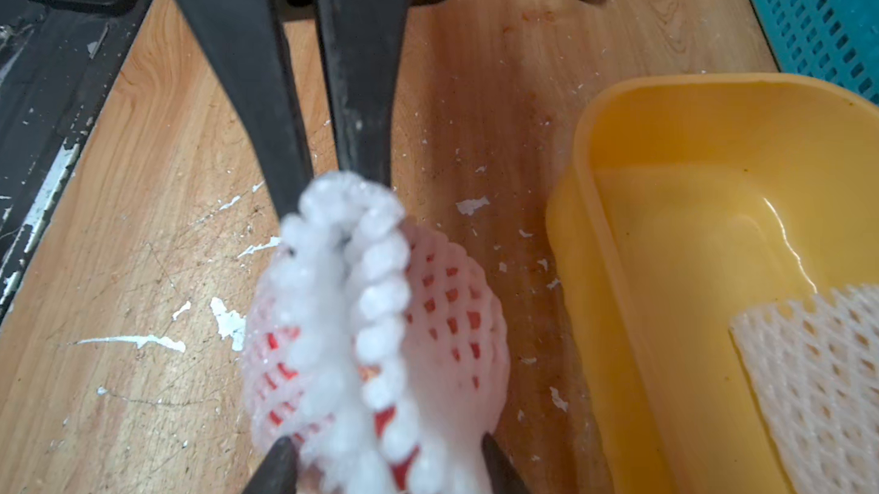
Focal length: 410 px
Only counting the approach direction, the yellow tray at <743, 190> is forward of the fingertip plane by 16.5 centimetres.
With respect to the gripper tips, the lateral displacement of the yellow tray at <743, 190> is 21.2 centimetres to the right.
